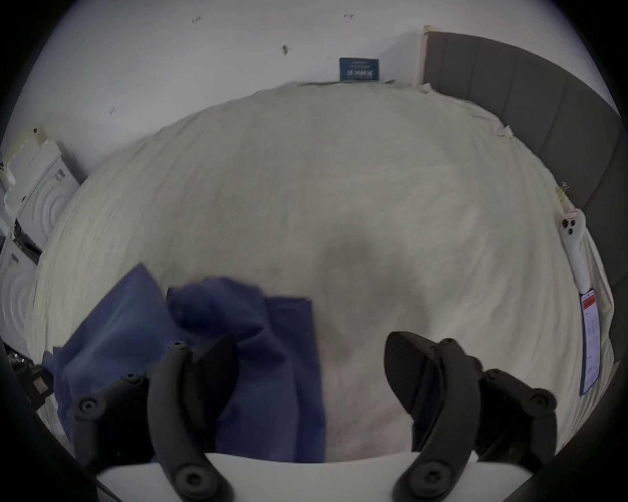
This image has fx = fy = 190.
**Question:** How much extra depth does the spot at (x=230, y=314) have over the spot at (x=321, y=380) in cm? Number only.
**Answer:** 2.1

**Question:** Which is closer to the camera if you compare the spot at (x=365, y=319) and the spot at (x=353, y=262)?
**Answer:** spot at (x=365, y=319)

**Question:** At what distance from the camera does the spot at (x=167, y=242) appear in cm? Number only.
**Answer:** 17.0

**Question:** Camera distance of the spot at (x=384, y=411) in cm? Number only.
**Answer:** 8.9

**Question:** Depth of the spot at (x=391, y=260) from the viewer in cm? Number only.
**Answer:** 14.2

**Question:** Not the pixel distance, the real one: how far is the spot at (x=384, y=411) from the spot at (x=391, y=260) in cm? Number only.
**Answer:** 10.9

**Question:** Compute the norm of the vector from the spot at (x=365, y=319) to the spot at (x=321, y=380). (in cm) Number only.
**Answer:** 5.0

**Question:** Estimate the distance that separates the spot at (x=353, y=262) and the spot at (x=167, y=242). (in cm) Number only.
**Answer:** 19.1

